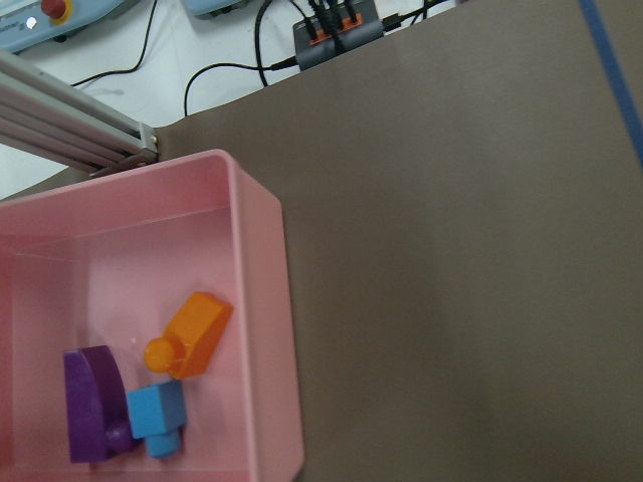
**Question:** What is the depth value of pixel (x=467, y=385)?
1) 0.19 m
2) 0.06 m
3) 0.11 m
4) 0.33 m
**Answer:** 4)

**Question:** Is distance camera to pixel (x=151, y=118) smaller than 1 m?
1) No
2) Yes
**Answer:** 2)

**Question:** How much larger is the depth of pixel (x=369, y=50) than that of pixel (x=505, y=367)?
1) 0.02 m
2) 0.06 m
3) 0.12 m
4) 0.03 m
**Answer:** 2)

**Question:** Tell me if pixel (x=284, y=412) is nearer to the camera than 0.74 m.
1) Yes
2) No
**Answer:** 1)

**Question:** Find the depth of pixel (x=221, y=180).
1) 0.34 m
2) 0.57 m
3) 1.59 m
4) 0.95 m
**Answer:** 1)

